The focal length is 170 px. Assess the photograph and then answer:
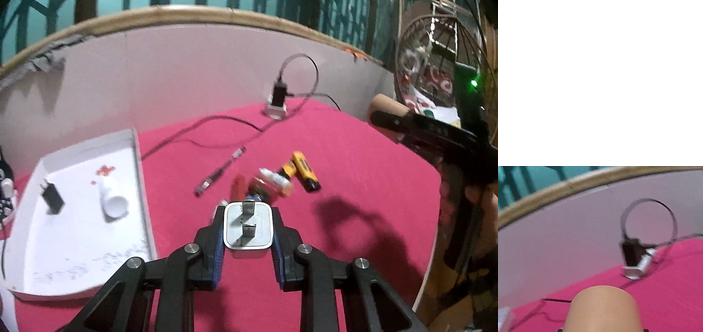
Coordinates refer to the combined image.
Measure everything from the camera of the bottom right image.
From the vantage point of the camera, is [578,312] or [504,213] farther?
[504,213]

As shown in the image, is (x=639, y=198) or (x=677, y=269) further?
(x=639, y=198)

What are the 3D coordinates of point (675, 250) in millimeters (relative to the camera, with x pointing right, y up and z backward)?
(237, 5, -509)

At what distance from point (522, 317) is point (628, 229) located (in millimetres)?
416

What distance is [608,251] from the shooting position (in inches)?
20.53

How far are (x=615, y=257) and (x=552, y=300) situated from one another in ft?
0.77

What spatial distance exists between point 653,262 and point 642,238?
0.10 metres

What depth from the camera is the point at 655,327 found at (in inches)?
10.27

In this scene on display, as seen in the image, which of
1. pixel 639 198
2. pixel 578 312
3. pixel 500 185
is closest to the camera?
pixel 578 312

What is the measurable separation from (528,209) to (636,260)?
1.148ft

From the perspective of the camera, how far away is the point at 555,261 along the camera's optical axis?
0.50 metres

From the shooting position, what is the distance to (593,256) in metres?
0.52

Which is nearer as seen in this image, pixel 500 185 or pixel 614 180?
pixel 614 180

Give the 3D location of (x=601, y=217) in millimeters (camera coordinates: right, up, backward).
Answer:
(3, 94, -496)

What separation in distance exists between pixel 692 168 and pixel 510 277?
76.5cm

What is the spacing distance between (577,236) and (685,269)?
12.22 inches

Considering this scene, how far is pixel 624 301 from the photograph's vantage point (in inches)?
3.66

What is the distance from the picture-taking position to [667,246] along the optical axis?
0.55 metres

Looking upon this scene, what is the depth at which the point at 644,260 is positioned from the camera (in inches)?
17.63

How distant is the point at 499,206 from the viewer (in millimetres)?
636

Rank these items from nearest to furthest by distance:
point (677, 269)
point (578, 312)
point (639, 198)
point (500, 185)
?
point (578, 312)
point (677, 269)
point (639, 198)
point (500, 185)

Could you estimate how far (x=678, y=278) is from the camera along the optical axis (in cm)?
36.6

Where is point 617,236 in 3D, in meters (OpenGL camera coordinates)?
(0.051, 0.039, -0.517)
